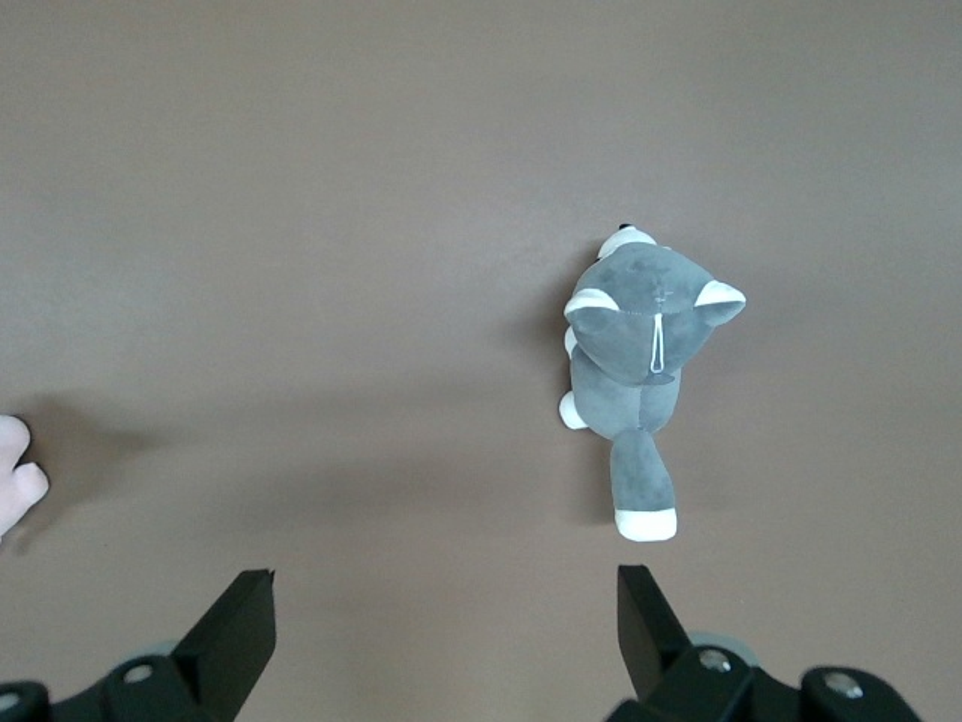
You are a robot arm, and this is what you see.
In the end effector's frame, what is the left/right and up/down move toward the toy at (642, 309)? Right 134 millimeters and up 68 millimeters.
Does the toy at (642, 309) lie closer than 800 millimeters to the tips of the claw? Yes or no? Yes.
